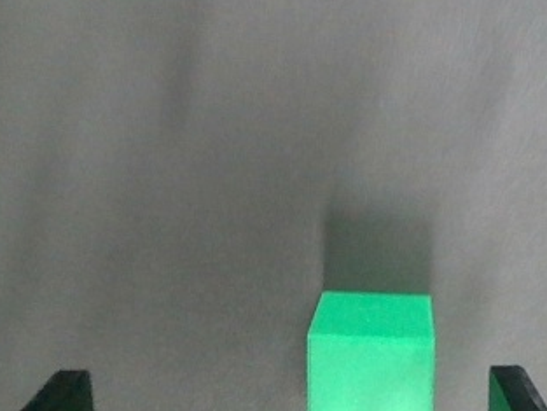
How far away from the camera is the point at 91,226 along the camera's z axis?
0.225m

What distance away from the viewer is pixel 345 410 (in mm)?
188

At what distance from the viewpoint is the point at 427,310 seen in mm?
200

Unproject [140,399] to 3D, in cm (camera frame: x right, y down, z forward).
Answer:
(-4.4, 6.4, 23.6)

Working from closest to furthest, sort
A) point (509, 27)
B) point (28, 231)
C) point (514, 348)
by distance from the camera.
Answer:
point (509, 27)
point (514, 348)
point (28, 231)

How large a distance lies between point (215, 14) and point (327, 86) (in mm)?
40

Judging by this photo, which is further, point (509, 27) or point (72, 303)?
point (72, 303)

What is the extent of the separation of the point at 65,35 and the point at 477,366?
0.165 m

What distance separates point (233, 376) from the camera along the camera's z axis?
228 millimetres

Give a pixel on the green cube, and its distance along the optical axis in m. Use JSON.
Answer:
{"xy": [373, 371], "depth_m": 0.185}

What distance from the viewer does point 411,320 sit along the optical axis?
0.629 feet

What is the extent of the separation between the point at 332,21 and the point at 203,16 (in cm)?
3.9

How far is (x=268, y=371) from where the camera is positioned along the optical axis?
0.226 m

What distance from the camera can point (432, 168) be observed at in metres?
0.201

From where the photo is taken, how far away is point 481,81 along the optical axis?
0.633 feet

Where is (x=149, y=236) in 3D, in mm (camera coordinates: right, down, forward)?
(-39, 10, 222)

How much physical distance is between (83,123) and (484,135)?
0.124 metres

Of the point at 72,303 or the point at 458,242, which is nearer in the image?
the point at 458,242
